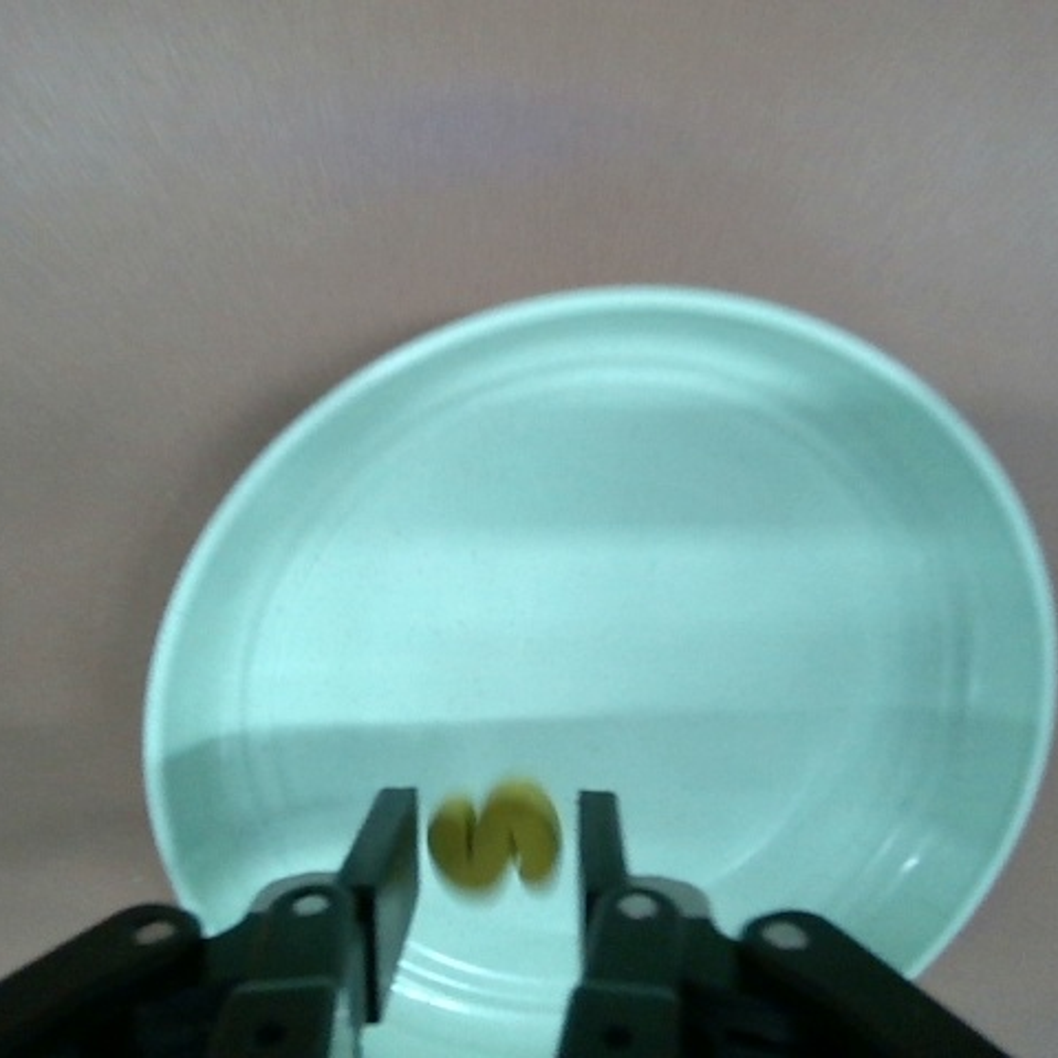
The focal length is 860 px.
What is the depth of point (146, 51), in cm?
16.0
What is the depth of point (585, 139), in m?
0.174
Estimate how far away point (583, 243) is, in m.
0.179
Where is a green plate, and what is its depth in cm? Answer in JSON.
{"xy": [598, 549], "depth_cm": 19.3}
